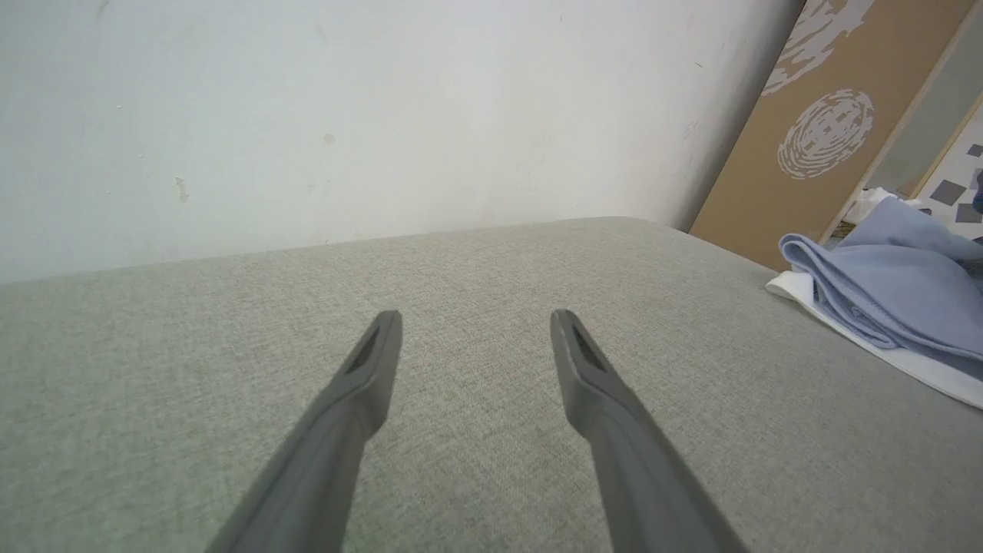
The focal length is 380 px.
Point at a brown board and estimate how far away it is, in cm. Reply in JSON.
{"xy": [865, 47], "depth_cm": 64.8}
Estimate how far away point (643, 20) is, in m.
0.553
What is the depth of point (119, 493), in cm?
9.8
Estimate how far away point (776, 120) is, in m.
0.783
